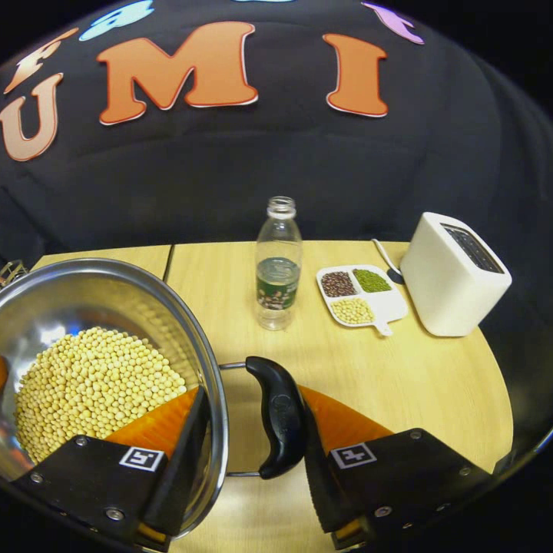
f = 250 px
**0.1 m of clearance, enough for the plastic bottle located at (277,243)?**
yes

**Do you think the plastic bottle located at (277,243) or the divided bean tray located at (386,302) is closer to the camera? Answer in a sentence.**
The nearer to the camera, of the plastic bottle located at (277,243) and the divided bean tray located at (386,302), is the plastic bottle.

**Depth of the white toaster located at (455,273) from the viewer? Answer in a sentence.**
The white toaster located at (455,273) is at a depth of 0.236 m.

